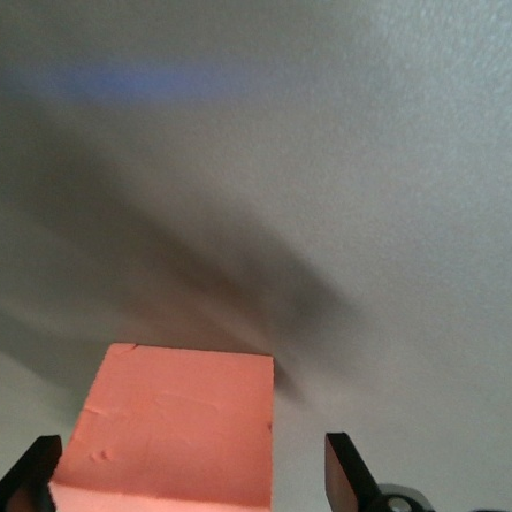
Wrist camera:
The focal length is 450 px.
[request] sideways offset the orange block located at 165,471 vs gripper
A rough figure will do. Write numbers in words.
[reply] left by five millimetres
